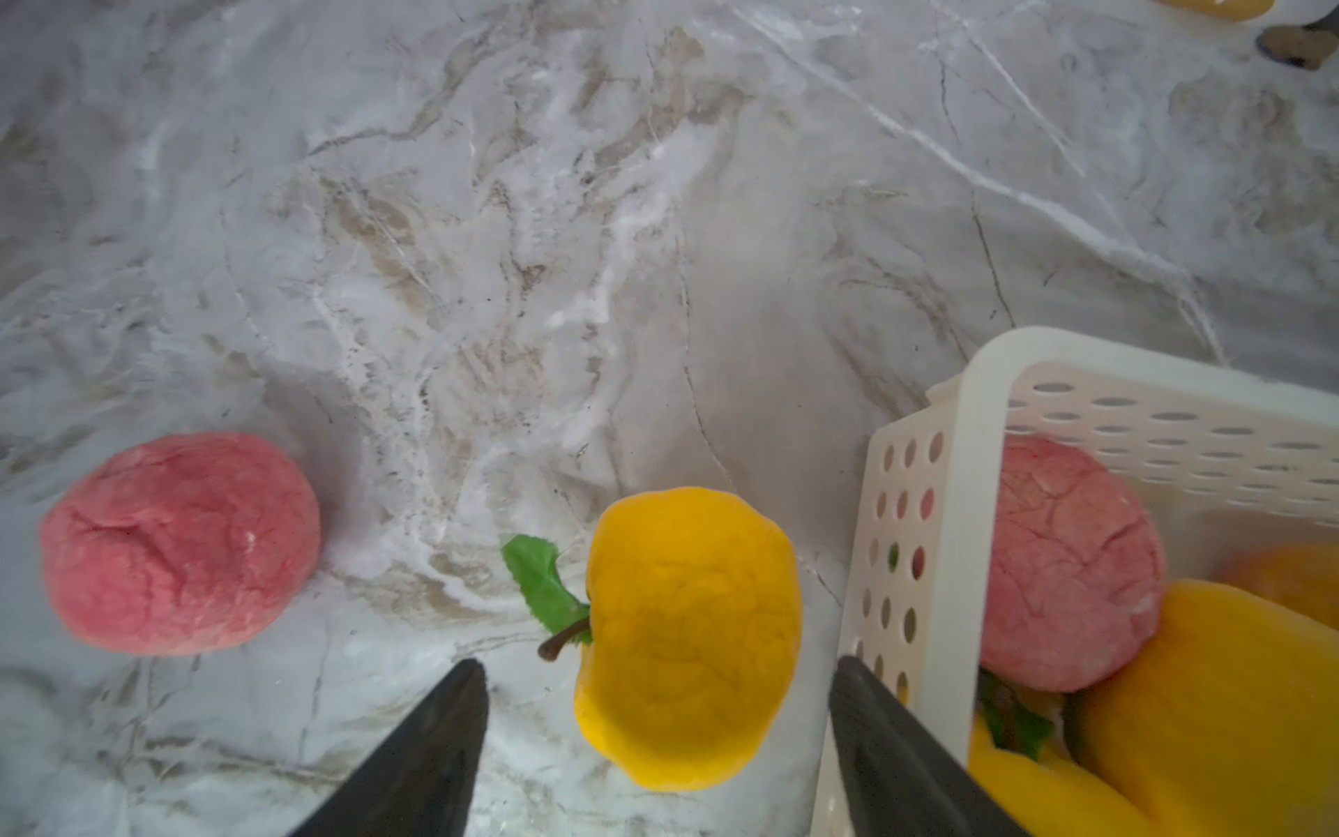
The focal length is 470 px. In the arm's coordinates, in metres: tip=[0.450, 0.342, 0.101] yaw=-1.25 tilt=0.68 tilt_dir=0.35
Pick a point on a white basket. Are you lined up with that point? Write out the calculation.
White basket: pixel (1206, 416)
Spot straight below the gripper: (664, 660)
Gap right in the image ≈ 0.130 m
Gap up in the image ≈ 0.054 m
Image right, in the arm's axes = (cos(yaw), sin(yaw)) = (cos(-1.25), sin(-1.25)) = (0.315, -0.949)
Image up, in the arm's axes = (-sin(yaw), cos(yaw)) = (0.949, 0.315)
Move = gap right × image right + gap up × image up = 0.130 × (0.315, -0.949) + 0.054 × (0.949, 0.315) = (0.092, -0.106) m
Goal = tip + move = (0.450, 0.342) + (0.092, -0.106) = (0.542, 0.236) m
Distance to move = √(0.092² + (-0.106)²) = 0.140 m
Lined up (within 0.02 m)? 0.140 ≥ 0.02, so no
